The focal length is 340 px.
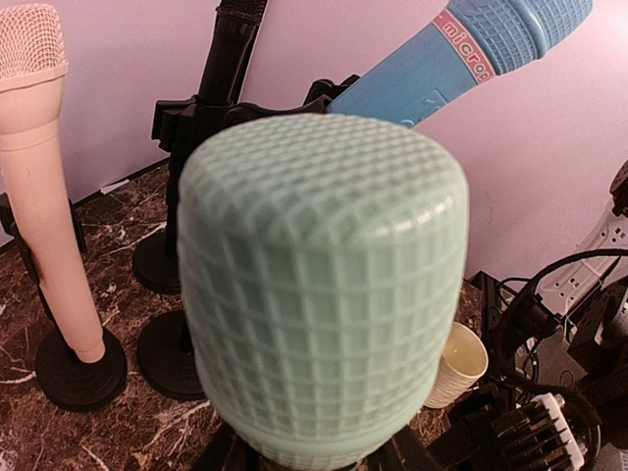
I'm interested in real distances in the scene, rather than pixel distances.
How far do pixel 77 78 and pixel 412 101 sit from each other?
47.3cm

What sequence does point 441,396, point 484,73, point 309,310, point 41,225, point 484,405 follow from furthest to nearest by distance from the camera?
point 441,396, point 484,405, point 41,225, point 484,73, point 309,310

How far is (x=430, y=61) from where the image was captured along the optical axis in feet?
0.386

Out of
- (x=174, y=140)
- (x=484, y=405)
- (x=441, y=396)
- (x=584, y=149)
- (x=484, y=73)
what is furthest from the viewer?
(x=584, y=149)

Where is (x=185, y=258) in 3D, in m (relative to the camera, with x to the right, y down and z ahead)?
(-0.019, 0.003, 0.052)

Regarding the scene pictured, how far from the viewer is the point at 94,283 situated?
0.382m

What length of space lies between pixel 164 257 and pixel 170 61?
1.189 feet

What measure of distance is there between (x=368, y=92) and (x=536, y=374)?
62.8cm

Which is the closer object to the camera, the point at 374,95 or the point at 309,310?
the point at 309,310

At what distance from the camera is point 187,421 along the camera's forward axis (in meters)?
0.302

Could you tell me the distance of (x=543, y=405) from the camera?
0.312 feet

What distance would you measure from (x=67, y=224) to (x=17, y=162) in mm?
48

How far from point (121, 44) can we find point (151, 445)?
1.773 ft

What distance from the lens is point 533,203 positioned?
0.603m

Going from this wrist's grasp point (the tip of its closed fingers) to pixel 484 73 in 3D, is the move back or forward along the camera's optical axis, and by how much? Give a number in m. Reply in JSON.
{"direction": "forward", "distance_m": 0.021}

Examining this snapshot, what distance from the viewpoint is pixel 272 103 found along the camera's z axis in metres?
0.752

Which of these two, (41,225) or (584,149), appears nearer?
(41,225)

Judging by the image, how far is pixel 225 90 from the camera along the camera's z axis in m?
0.333

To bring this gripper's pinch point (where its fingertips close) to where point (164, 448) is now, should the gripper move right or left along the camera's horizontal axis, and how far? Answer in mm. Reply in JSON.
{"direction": "left", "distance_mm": 41}

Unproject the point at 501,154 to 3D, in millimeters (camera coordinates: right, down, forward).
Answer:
(398, -167, 590)

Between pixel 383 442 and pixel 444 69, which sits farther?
pixel 444 69

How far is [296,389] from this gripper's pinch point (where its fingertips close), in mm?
51

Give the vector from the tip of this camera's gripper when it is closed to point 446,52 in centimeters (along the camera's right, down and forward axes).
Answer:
(5.4, -12.7, 2.0)

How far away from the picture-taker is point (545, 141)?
0.536m

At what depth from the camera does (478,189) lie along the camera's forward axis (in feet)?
2.119

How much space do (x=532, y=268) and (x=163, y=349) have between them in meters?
0.768

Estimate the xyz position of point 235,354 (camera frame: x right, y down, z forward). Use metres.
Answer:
(-0.011, 0.019, 0.052)
